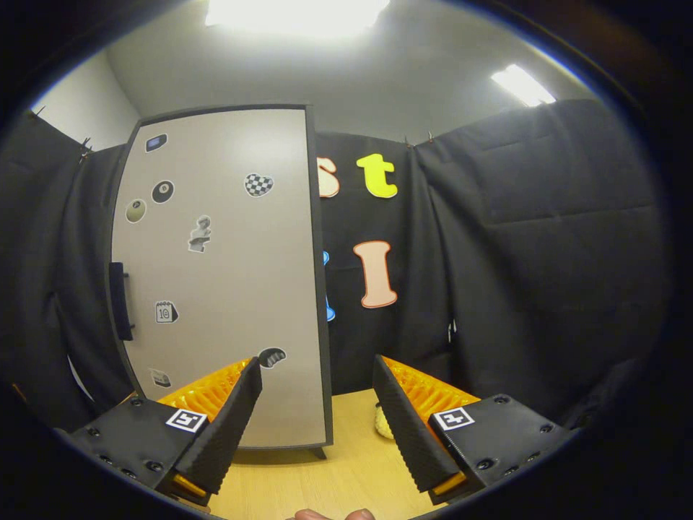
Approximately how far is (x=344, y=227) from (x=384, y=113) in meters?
1.023

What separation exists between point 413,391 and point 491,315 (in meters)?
0.839

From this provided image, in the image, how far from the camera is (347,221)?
1150mm

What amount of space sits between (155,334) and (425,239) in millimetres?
1074

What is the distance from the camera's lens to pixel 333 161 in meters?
1.161

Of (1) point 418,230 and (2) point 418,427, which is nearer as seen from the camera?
(2) point 418,427

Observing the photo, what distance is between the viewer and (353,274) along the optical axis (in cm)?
112.7

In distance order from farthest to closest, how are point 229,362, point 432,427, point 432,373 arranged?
point 432,373
point 229,362
point 432,427

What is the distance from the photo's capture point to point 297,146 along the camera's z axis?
36.6cm

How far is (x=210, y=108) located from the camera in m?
0.318

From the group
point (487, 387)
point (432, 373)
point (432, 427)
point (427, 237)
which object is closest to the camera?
point (432, 427)

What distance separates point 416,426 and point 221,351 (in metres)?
0.351

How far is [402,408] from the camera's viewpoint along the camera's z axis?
8.8 centimetres

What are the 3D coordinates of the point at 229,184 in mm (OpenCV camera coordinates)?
(-188, -143, 326)

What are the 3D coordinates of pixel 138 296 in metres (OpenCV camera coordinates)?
(-0.341, 0.067, 0.263)

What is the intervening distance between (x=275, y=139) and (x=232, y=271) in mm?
276

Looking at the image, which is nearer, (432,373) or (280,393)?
(280,393)

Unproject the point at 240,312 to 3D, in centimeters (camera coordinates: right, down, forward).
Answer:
(-16.4, 9.4, 32.7)

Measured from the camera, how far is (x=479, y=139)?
2.733ft

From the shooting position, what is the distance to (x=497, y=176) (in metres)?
0.772

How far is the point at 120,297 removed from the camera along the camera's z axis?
22.4 centimetres

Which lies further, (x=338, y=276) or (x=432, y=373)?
(x=338, y=276)

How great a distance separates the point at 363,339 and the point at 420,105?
167.8 cm
